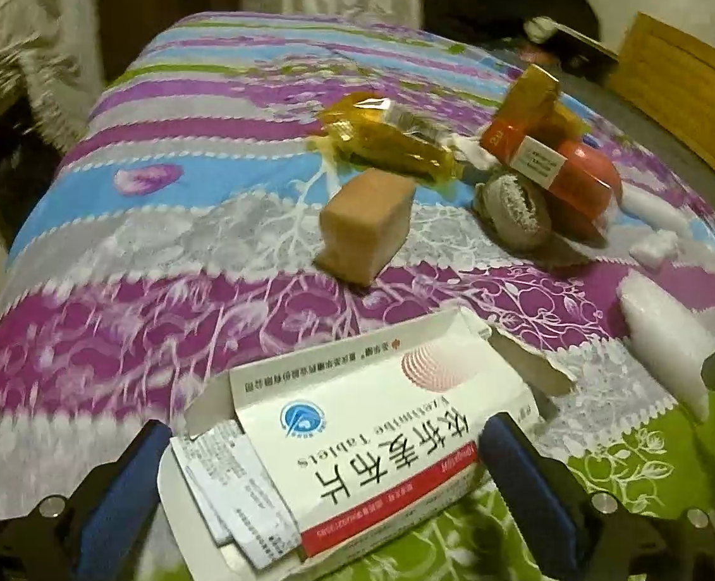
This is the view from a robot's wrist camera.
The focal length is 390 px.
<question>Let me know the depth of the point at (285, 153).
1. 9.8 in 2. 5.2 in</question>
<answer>1</answer>
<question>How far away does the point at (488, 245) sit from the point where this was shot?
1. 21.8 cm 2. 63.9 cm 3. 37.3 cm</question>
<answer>1</answer>
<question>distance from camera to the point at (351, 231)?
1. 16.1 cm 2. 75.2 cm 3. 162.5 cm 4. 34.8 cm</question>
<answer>1</answer>
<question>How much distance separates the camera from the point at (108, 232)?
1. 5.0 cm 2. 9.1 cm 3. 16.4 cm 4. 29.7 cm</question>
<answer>3</answer>
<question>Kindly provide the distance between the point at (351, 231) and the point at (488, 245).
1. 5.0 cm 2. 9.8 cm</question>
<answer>2</answer>
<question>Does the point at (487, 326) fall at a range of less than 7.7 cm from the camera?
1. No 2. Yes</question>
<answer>1</answer>
